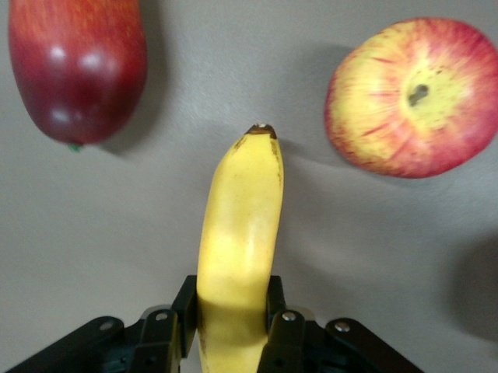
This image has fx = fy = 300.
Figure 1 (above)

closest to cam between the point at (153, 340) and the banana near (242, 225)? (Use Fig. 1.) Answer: The point at (153, 340).
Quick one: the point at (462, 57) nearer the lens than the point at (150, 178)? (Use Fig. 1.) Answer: Yes.
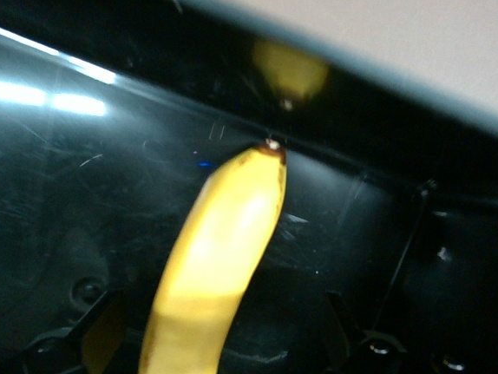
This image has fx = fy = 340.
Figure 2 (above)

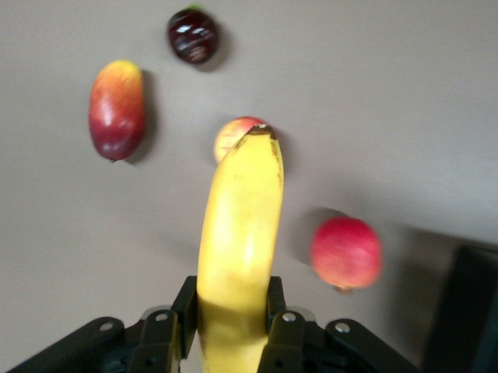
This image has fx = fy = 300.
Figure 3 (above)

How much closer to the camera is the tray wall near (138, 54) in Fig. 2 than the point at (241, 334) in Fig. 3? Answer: 0.021 metres.
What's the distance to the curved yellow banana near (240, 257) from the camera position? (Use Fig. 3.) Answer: 0.135 metres.
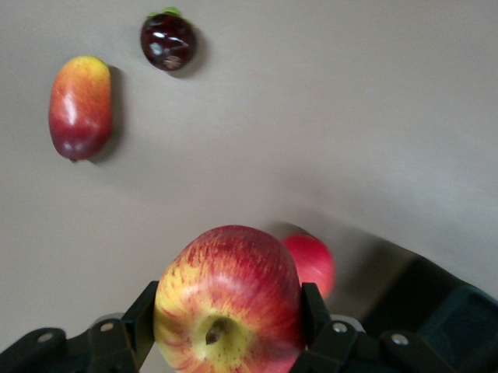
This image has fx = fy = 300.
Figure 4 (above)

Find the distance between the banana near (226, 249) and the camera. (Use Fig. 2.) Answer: 0.131 metres.
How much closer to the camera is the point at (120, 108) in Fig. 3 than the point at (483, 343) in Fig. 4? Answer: 0.057 metres.
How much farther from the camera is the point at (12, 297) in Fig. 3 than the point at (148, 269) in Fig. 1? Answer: 0.263 metres.
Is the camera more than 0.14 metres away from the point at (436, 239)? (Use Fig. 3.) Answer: Yes.
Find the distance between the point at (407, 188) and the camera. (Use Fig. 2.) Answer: 0.177 metres.
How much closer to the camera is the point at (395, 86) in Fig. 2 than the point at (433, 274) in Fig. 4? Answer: 0.260 metres.
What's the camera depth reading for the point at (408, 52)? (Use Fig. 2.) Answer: 0.073 metres.
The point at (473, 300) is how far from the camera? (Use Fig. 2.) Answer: 0.144 metres.
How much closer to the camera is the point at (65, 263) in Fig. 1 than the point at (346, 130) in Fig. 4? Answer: 0.151 metres.
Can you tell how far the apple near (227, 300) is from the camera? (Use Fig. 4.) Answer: 0.122 metres.
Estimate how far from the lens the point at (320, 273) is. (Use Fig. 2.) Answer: 0.178 metres.
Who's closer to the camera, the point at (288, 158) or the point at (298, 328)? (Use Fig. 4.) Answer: The point at (298, 328).
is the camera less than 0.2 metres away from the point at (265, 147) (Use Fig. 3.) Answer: Yes.
